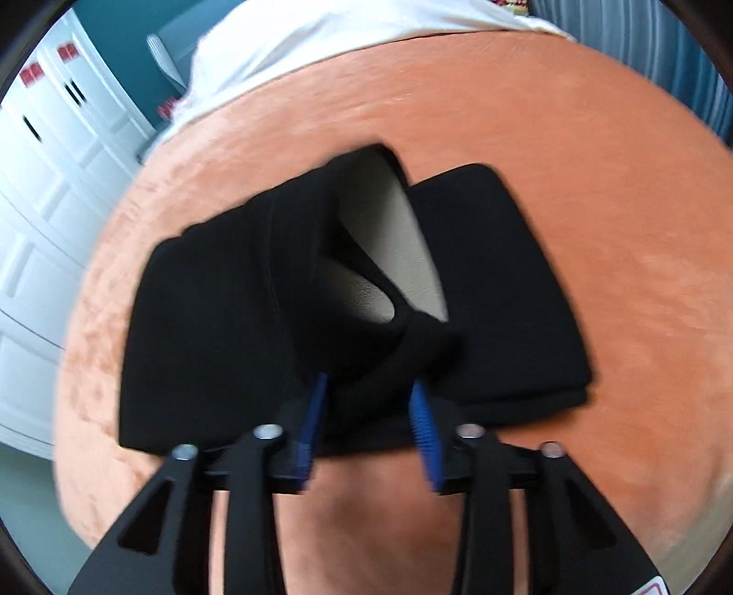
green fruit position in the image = not found
